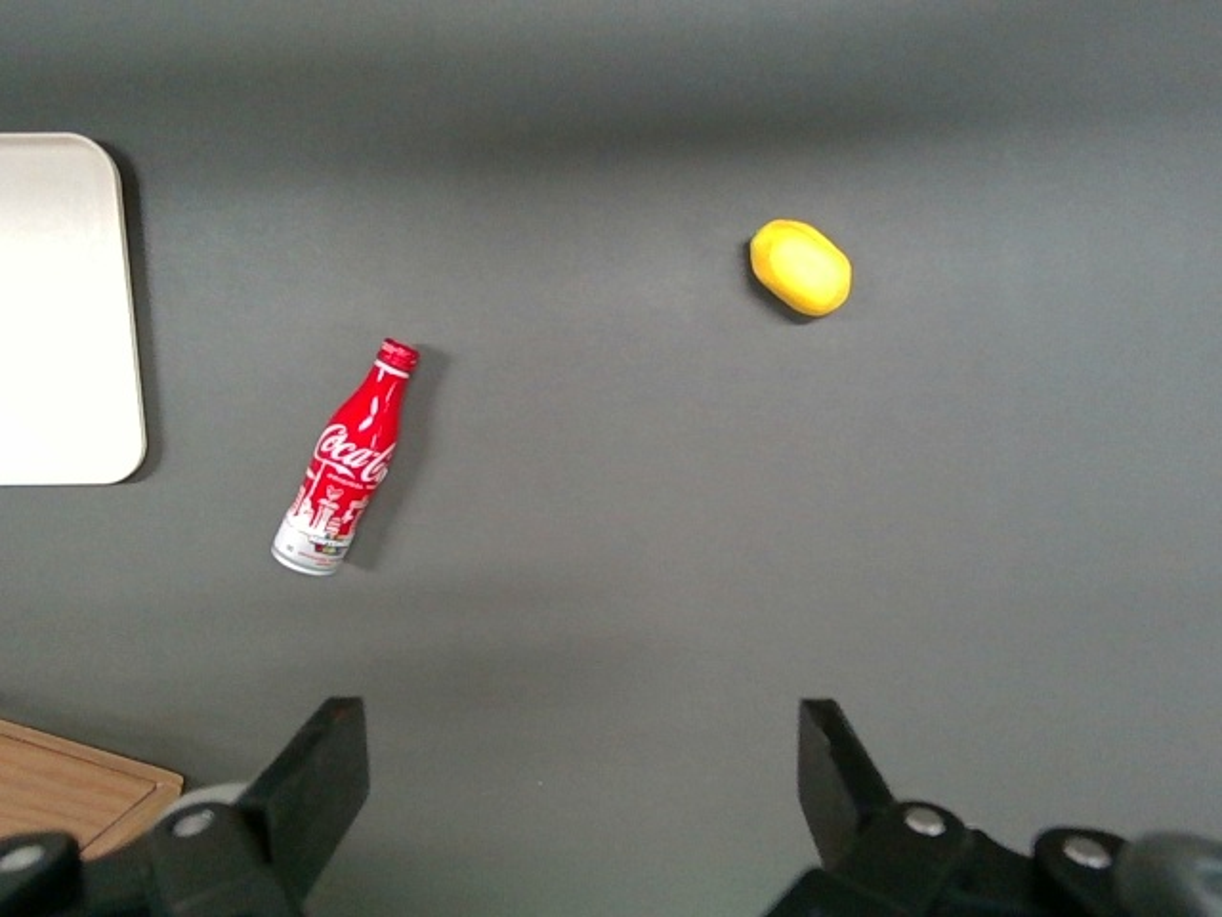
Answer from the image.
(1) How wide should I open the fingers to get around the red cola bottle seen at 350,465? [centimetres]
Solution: Somewhere near 5.5 cm.
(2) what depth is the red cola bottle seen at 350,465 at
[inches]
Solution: Estimated at 21.2 in.
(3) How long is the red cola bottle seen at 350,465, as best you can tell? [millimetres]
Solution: around 190 mm
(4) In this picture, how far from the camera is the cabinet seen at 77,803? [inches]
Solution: The cabinet seen at 77,803 sits about 22.5 in away.
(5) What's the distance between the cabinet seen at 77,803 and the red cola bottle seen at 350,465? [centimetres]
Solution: I'd say 35.2 cm.
